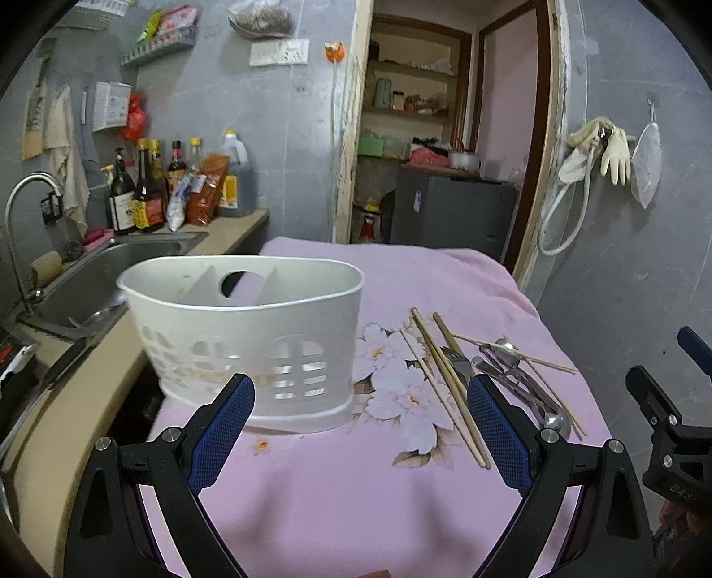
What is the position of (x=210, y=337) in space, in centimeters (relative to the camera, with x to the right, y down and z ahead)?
(-8.9, 2.9, 15.0)

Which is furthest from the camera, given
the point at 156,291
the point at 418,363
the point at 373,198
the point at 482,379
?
the point at 373,198

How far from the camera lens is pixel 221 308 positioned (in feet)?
0.464

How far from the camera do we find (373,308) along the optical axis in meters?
0.374

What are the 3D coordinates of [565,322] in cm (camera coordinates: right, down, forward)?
(78.0, 11.8, 80.4)

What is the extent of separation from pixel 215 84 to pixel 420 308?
85.1cm

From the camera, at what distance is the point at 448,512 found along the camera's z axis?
145 mm

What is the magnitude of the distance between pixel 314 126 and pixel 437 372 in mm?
716

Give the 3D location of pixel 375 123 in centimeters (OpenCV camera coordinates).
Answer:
(14.7, -124.4, 179.4)

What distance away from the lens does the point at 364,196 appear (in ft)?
6.772

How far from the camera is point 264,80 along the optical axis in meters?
0.594

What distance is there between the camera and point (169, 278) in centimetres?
19.3

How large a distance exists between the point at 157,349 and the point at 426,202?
1.167 m

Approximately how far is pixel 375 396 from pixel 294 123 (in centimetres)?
74.4

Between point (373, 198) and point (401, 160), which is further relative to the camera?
point (373, 198)

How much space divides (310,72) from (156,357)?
0.793m

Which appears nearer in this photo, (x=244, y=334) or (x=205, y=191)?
(x=244, y=334)

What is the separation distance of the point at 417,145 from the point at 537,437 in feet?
6.755

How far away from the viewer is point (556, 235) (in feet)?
2.746

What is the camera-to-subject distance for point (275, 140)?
0.694m

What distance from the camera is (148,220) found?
570 millimetres

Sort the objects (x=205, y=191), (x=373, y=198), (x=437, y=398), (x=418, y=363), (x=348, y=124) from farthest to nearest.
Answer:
(x=373, y=198)
(x=348, y=124)
(x=205, y=191)
(x=418, y=363)
(x=437, y=398)
